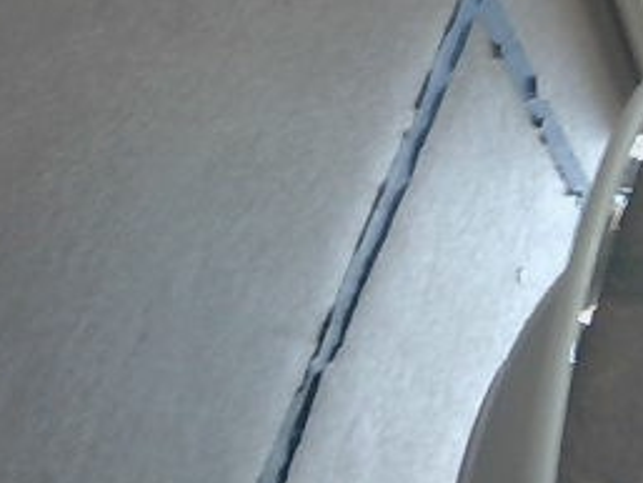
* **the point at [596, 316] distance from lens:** 170 mm
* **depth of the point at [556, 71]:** 336 mm
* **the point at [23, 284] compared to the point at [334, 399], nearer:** The point at [23, 284]
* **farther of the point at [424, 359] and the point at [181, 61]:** The point at [424, 359]
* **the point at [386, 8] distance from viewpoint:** 254 mm
